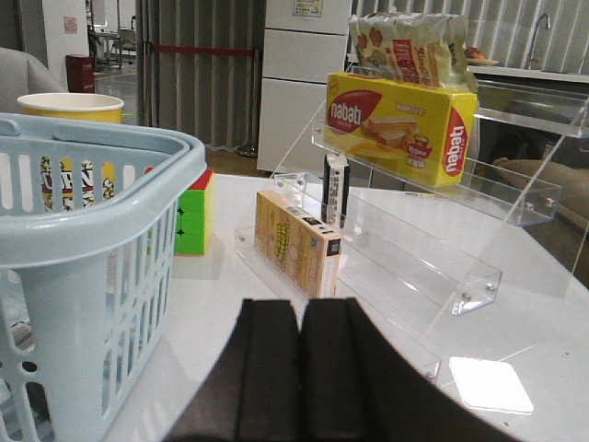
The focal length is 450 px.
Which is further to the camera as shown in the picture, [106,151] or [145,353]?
[106,151]

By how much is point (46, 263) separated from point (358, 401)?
0.17 metres

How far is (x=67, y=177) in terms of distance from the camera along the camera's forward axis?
40.7cm

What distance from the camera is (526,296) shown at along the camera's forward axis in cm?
56.3

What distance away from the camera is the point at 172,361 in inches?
15.65

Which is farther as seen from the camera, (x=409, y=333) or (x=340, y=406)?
(x=409, y=333)

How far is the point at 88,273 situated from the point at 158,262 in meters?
0.12

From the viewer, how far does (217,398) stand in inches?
3.06

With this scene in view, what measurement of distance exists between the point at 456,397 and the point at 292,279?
207 millimetres

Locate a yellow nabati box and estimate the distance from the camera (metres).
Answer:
(400, 124), 0.469 metres

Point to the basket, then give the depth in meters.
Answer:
[102,184], 0.405 meters

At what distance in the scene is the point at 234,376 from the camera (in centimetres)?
8.3

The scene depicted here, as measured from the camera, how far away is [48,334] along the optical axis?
242mm

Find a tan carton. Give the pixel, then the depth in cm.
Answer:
[296,241], 50.2 cm

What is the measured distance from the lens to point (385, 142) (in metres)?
0.49

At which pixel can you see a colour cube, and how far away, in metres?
[194, 216], 0.559 metres

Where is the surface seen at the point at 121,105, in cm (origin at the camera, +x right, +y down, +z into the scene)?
(-20.7, -12.8, 55.7)

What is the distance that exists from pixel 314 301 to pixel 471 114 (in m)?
0.38

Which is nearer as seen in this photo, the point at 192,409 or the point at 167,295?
the point at 192,409

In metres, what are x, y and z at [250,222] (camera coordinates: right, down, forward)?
(-0.063, 0.019, 0.696)

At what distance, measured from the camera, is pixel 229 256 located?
1.933 feet
